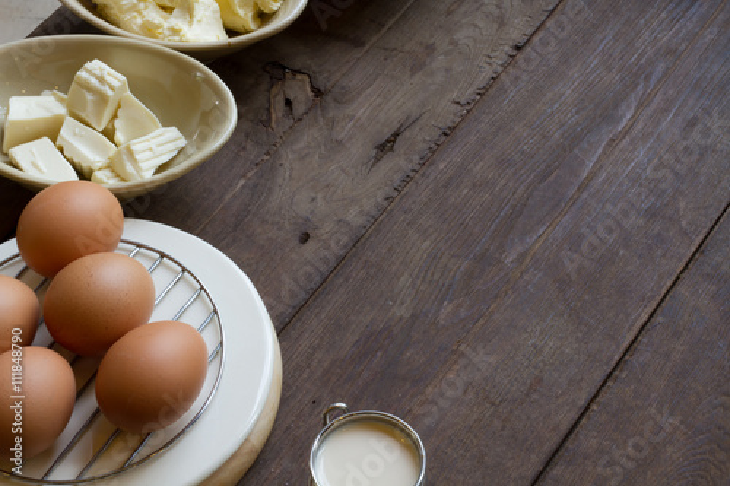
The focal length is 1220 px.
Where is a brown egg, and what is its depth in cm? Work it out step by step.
Location: (152, 375)
Endpoints: (108, 419), (196, 332)
Size in pixels = sqrt((196 - 108)^2 + (419 - 332)^2) = 124 px
Real size: about 5.3 cm
Distance = focal length * real size / size in pixels = 1220 * 5.3 / 124 = 52.1 cm
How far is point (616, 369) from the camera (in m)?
0.63
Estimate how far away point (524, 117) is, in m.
0.76
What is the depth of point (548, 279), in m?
0.67
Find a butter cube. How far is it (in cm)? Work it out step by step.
Location: (146, 153)
Endpoints: (114, 170), (181, 135)
Size in pixels = sqrt((181 - 114)^2 + (170 - 135)^2) = 76 px
Real size: about 4.1 cm
Distance = focal length * real size / size in pixels = 1220 * 4.1 / 76 = 65.8 cm
